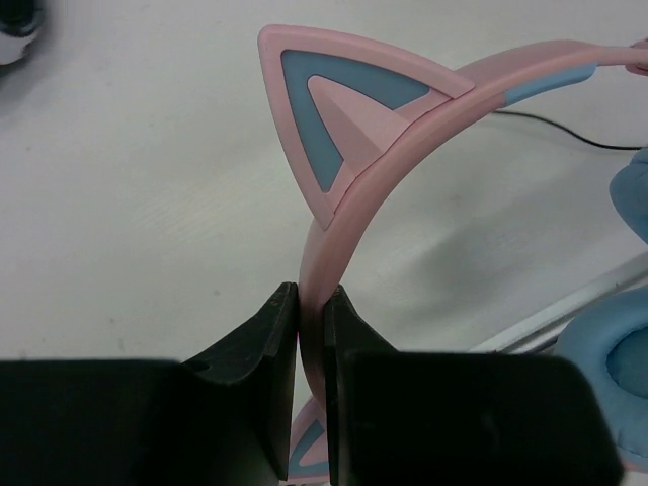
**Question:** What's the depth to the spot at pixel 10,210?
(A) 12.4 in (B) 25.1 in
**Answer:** (A) 12.4 in

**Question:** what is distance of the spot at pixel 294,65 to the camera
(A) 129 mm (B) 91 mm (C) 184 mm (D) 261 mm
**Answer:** (B) 91 mm

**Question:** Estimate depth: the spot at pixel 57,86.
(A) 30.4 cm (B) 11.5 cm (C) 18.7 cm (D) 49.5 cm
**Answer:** (A) 30.4 cm

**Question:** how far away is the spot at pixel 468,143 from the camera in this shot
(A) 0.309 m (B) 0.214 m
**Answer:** (A) 0.309 m

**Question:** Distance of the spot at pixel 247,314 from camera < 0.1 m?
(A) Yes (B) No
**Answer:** (B) No

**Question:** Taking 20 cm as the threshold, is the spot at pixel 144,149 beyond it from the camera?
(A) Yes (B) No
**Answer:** (A) Yes

